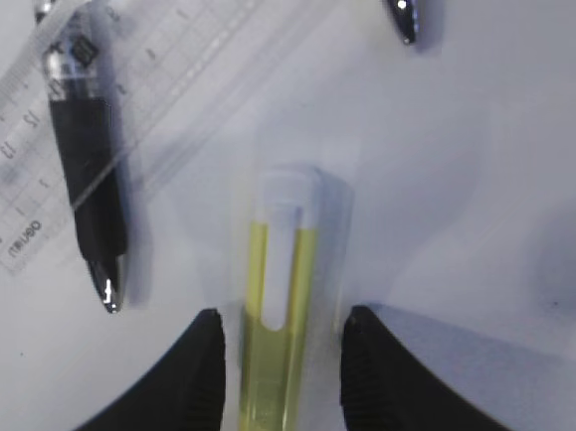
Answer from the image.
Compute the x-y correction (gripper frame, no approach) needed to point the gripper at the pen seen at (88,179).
Left 4cm; up 3cm

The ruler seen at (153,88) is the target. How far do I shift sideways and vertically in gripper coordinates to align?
Left 3cm; up 5cm

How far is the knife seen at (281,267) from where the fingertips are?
Around 2cm

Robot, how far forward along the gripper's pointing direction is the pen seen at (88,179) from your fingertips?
Around 1cm

